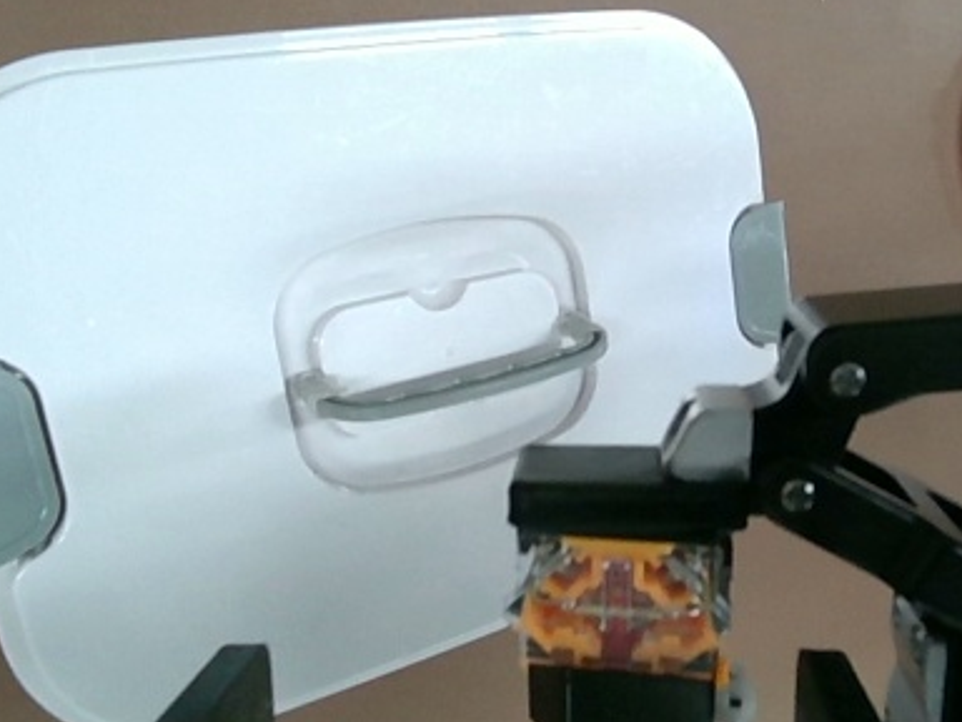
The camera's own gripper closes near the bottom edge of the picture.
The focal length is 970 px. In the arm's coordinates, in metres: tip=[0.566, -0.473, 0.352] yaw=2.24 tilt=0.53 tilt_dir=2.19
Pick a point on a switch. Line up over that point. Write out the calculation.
Switch: at (627, 695)
Spot straight below the gripper: (530, 706)
Offset right in the image ≈ 0.014 m
Offset up in the image ≈ 0.002 m
Image right, in the arm's axes = (cos(yaw), sin(yaw)) = (cos(2.24), sin(2.24)) = (-0.620, 0.784)
Image up, in the arm's axes = (-sin(yaw), cos(yaw)) = (-0.784, -0.620)
Move = offset right · image right + offset up · image up = 0.014 · (-0.620, 0.784) + 0.002 · (-0.784, -0.620) = (-0.010, 0.010) m
New position = tip + move = (0.566, -0.473) + (-0.010, 0.010) = (0.556, -0.463) m
Distance to move = √((-0.010)² + 0.010²) = 0.014 m
Already lined up (within 0.02 m)? 0.014 < 0.02, so yes
